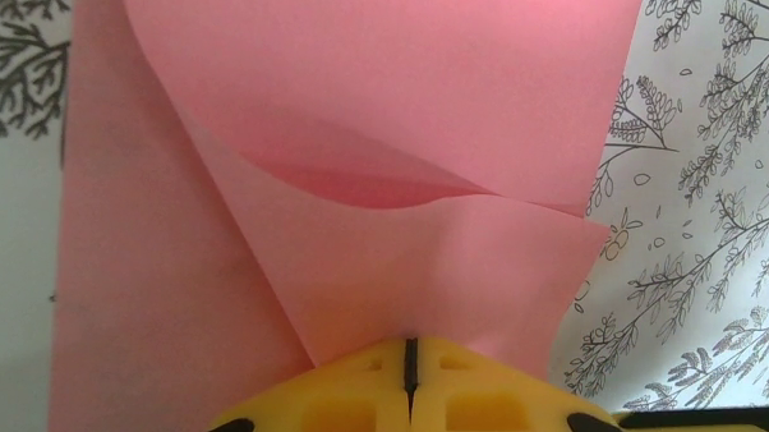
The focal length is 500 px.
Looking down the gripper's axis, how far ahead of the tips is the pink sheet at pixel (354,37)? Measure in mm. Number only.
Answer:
7
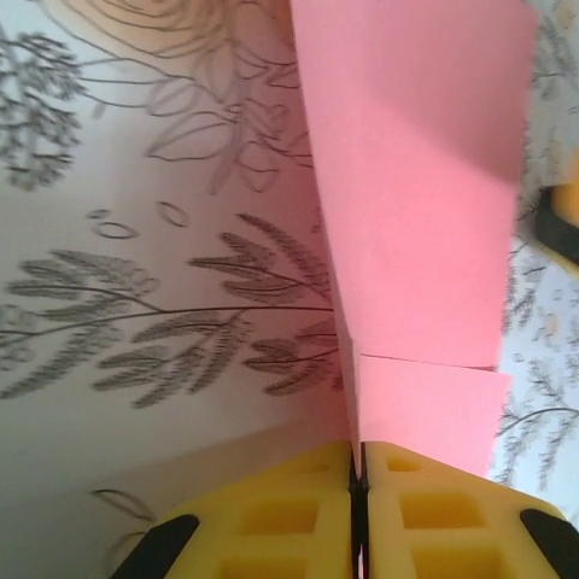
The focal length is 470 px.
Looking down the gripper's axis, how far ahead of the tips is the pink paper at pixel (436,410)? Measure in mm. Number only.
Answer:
36
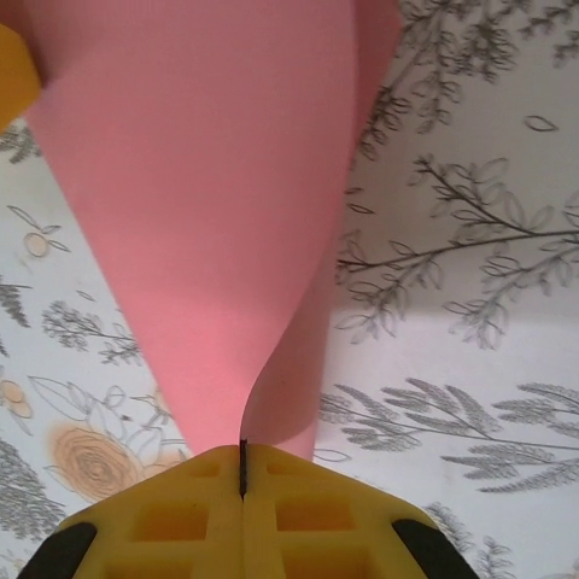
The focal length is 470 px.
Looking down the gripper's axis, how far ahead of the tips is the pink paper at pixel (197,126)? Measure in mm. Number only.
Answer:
45
